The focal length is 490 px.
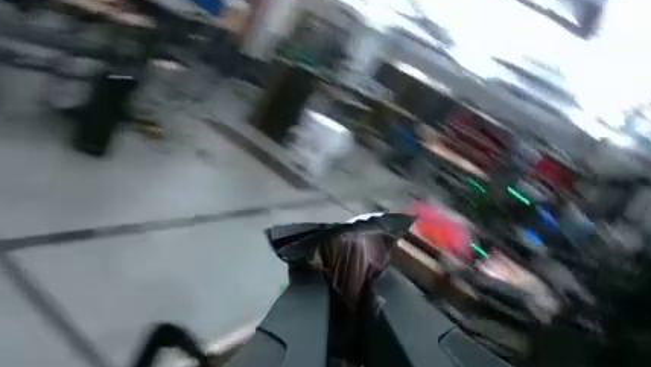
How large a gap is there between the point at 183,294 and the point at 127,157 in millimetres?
1526

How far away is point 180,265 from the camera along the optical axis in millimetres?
2565

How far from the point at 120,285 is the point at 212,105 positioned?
4020mm

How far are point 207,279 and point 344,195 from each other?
3.034m

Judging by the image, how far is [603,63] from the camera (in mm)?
4576

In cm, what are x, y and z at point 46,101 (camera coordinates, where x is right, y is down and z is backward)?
(-209.9, -61.8, -359.4)

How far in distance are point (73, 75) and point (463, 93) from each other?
3.776 metres

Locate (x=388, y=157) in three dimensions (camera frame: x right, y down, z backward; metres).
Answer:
(0.720, -0.293, -5.794)

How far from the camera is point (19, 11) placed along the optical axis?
3.089 m

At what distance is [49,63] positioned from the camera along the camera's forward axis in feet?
11.472

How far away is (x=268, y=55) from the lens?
5.851m

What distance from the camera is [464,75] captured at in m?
5.325

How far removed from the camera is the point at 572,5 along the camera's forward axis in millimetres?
4646

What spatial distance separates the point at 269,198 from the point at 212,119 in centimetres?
174.3

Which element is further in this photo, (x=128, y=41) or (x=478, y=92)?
(x=478, y=92)

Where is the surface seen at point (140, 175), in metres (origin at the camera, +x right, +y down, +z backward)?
(-1.274, -0.052, -3.323)

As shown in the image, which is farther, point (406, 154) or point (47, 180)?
point (406, 154)

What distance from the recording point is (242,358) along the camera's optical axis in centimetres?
6.5

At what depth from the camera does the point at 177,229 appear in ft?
9.589

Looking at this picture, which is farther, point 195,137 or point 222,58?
point 222,58

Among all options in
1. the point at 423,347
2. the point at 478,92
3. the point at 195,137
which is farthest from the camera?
the point at 478,92

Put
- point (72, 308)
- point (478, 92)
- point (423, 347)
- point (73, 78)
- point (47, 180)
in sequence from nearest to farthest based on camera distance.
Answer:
1. point (423, 347)
2. point (72, 308)
3. point (47, 180)
4. point (73, 78)
5. point (478, 92)

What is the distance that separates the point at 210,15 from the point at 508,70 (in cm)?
306.1
